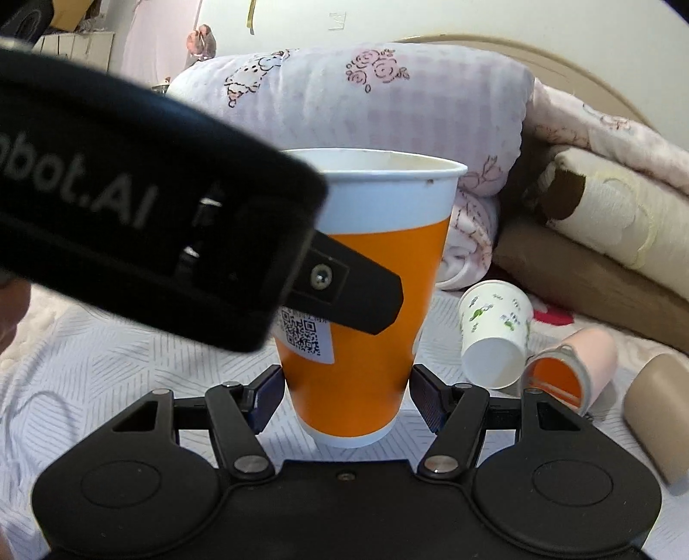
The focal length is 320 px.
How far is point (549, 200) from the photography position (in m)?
0.392

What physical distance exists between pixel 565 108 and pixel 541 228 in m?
0.200

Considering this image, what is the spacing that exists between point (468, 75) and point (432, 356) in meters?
0.320

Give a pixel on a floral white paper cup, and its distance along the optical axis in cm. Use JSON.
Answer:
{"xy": [495, 336], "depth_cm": 21.6}

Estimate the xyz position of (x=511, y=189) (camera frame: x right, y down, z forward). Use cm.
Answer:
(30.7, -20.3, 50.8)

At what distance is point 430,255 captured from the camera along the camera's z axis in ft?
0.289

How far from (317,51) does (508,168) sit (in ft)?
1.037

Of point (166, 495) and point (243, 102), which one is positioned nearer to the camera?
point (166, 495)

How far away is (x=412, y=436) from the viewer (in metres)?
0.189

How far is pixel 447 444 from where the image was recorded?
64 mm

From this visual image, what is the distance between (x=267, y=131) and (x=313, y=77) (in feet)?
0.340

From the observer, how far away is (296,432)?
186 millimetres

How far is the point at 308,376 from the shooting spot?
0.109 metres

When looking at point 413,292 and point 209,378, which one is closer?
point 413,292

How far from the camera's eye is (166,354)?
21.7 cm

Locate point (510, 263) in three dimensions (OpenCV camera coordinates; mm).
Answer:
(249, -55, 437)

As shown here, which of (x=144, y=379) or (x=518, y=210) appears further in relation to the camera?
(x=518, y=210)

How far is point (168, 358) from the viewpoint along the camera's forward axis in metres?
0.214
